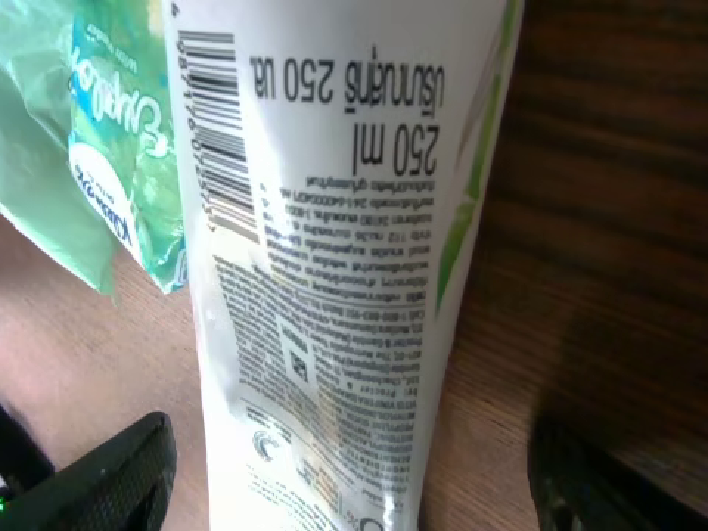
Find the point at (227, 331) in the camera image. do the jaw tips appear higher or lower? lower
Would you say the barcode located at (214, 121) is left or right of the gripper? left
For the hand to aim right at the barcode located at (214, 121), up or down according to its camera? up
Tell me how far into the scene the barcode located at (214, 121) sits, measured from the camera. 5.8 cm
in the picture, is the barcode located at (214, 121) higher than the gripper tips yes
